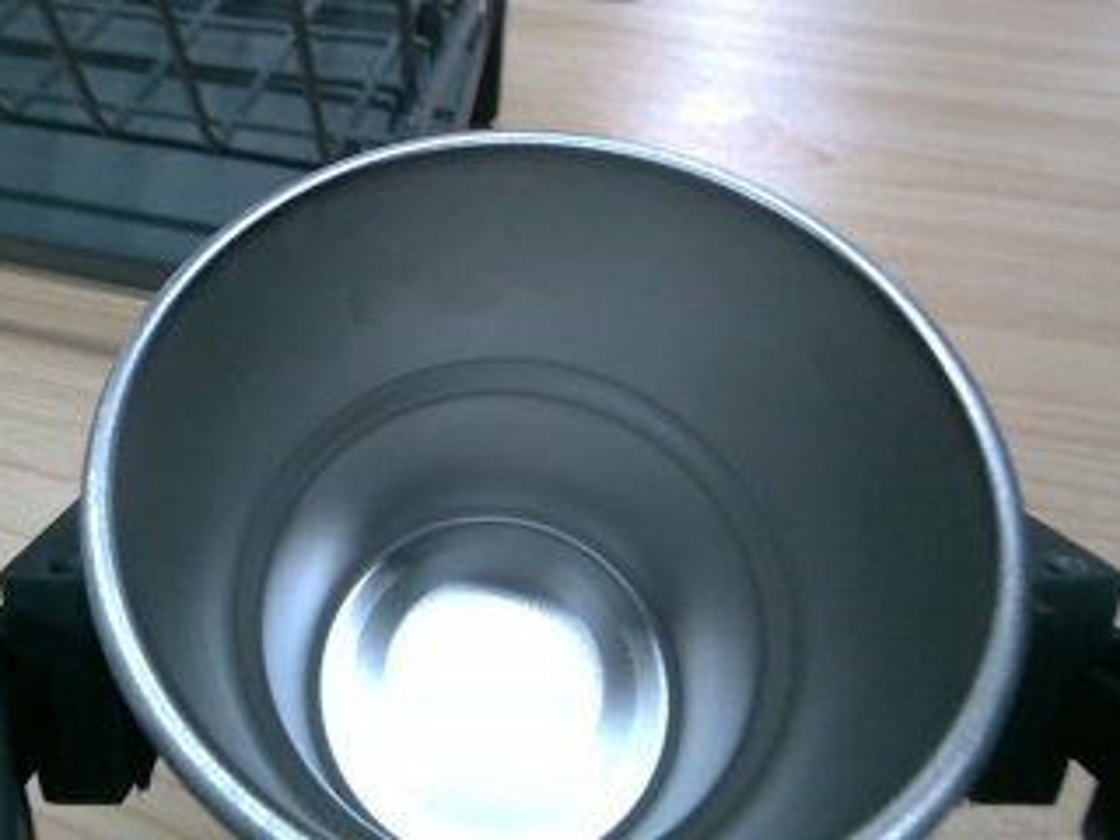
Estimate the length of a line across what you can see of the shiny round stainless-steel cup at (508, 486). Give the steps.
Actual span ≈ 6.8 cm
Endpoints: (85, 486), (1013, 486)
Span in pixels = 1013 - 85 = 928 px
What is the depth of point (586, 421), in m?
0.094
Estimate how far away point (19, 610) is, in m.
0.067
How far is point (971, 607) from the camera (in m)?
0.054
